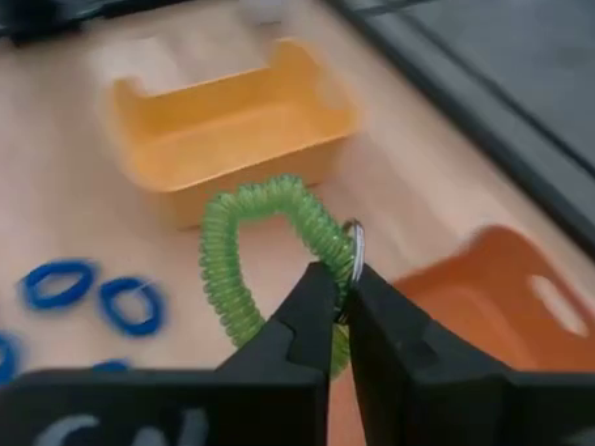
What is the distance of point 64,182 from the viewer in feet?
1.39

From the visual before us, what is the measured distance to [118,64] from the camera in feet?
1.76

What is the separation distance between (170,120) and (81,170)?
10.3 centimetres

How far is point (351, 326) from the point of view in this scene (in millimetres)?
93

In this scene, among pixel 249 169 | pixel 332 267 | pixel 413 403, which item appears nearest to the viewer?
pixel 413 403

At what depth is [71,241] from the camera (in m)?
0.39

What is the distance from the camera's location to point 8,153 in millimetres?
441

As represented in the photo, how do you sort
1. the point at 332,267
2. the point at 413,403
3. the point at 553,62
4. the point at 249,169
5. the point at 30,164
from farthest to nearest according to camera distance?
the point at 553,62 > the point at 30,164 > the point at 249,169 > the point at 332,267 > the point at 413,403

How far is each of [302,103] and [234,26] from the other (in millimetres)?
211

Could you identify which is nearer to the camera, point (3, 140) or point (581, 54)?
point (3, 140)

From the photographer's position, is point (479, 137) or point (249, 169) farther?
point (479, 137)

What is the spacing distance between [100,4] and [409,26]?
81.25 inches

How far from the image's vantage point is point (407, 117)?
515mm

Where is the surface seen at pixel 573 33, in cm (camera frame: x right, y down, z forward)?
(154.3, -106.0, 233.2)

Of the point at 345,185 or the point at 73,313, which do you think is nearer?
the point at 73,313

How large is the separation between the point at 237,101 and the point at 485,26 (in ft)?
7.76

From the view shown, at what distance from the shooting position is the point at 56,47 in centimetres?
54.7

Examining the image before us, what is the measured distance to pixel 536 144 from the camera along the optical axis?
71.76 inches

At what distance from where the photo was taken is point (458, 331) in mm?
354

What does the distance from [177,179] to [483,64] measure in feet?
7.01

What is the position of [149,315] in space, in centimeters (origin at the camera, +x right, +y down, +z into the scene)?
(-12.1, 7.6, 34.8)

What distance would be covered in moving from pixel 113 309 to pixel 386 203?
0.891 ft

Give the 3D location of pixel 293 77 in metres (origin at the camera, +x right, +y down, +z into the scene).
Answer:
(-0.004, -0.159, 0.466)
